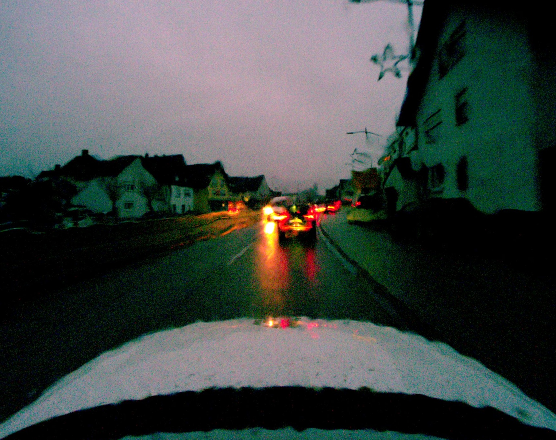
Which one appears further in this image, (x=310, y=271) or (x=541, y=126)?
(x=541, y=126)

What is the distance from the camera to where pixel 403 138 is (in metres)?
37.8

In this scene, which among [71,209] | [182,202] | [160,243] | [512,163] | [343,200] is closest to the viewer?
[512,163]

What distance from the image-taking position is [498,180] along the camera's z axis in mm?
10714

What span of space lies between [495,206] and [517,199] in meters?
1.28

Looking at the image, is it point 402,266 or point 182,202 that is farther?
point 182,202

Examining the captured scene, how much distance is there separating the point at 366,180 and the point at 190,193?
4694 cm

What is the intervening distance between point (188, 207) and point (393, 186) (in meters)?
49.4

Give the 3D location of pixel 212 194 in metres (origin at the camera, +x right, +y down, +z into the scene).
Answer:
(-15.26, -5.74, 68.31)

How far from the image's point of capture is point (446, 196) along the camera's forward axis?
15025 millimetres

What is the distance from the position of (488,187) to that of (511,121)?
8.39 ft

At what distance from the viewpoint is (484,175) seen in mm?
11573

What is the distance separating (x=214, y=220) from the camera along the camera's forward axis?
842 inches

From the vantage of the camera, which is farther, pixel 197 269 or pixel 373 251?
pixel 373 251

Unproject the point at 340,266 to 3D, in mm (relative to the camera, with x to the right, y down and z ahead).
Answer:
(1560, 1152, 7553)

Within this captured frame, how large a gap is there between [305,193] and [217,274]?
7117 millimetres

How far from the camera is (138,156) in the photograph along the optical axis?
142ft

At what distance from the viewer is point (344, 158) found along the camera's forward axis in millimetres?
22498

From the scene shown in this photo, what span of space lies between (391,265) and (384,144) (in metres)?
16.7

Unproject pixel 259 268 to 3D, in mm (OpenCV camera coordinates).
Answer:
(-469, 1211, 7564)

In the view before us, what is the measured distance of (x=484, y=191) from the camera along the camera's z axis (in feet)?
38.2

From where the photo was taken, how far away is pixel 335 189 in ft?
75.4

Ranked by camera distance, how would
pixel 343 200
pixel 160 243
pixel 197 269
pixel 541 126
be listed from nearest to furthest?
1. pixel 197 269
2. pixel 541 126
3. pixel 160 243
4. pixel 343 200
